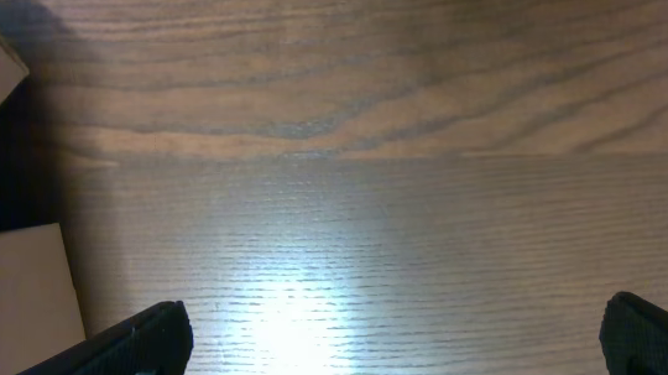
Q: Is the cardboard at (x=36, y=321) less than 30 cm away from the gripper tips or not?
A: yep
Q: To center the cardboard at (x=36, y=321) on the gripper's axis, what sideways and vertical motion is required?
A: 20.2 cm left, 9.7 cm down
